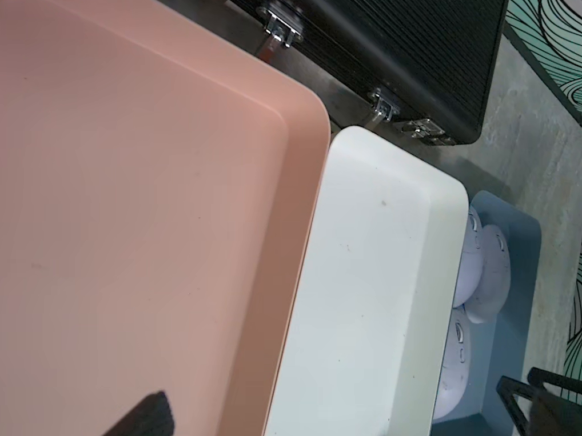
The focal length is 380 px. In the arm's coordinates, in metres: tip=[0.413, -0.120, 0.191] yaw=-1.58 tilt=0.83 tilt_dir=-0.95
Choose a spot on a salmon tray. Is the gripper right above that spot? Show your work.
Salmon tray: at (73, 194)
Where the gripper would land: (150, 273)
Offset right in the picture ≈ -0.037 m
Offset up in the picture ≈ 0.047 m
Picture right, in the arm's axes = (cos(yaw), sin(yaw)) = (cos(-1.58), sin(-1.58)) = (-0.009, -1.000)
Picture up, in the arm's axes = (-sin(yaw), cos(yaw)) = (1.000, -0.009)
Move = offset right × picture right + offset up × picture up = -0.037 × (-0.009, -1.000) + 0.047 × (1.000, -0.009) = (0.047, 0.037) m
New position = tip + move = (0.413, -0.120) + (0.047, 0.037) = (0.460, -0.083) m
Length of the move = √(0.047² + 0.037²) = 0.060 m
Lined up (within 0.02 m)? 0.060 ≥ 0.02, so no
